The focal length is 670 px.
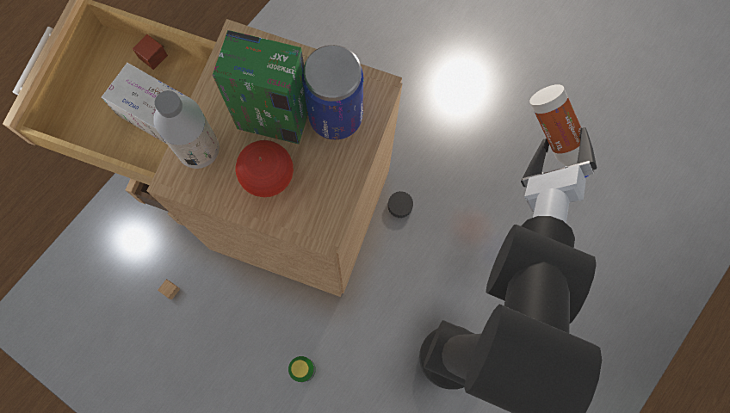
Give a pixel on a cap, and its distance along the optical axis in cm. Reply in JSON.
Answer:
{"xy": [400, 204], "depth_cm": 135.3}

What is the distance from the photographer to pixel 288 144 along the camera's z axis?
3.150 ft

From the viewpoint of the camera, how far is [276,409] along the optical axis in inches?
49.95

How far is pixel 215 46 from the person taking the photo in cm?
99.8

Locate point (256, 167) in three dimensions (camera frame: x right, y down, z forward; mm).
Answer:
(-142, -51, 876)

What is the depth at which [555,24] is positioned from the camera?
1486 mm

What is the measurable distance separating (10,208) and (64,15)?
3.946ft

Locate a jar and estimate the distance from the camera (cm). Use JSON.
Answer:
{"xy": [333, 91], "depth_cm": 82.3}

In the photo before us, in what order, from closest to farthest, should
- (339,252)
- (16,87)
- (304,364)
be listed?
(339,252) → (16,87) → (304,364)

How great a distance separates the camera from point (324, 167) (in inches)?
37.47

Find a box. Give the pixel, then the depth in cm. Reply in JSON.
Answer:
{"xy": [262, 85], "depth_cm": 79.2}

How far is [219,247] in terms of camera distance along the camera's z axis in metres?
1.25

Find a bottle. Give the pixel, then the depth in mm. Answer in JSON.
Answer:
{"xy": [301, 369], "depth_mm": 1196}

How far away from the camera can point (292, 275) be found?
127.5 centimetres

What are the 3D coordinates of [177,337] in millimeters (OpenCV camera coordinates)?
(-363, 255, 1300)

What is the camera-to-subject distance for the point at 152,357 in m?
1.29

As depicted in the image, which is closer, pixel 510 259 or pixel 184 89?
pixel 510 259

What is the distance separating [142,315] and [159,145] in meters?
0.41

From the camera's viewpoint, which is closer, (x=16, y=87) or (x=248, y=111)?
(x=248, y=111)

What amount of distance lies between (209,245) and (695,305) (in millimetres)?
961

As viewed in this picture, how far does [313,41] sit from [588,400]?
1071 millimetres
